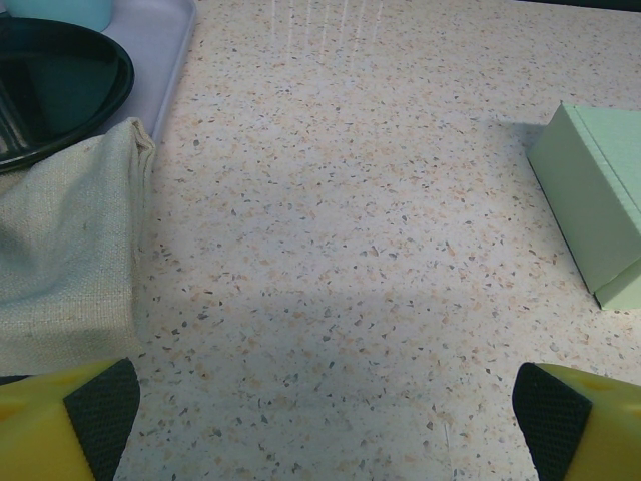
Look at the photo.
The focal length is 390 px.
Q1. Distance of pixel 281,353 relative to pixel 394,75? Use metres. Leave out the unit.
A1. 0.226

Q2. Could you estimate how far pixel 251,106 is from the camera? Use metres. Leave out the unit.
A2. 0.252

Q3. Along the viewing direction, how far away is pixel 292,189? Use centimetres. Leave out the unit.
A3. 21.3

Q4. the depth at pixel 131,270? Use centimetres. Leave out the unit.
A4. 12.8

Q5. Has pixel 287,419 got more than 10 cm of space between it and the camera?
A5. yep

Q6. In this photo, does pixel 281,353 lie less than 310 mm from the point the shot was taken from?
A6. yep

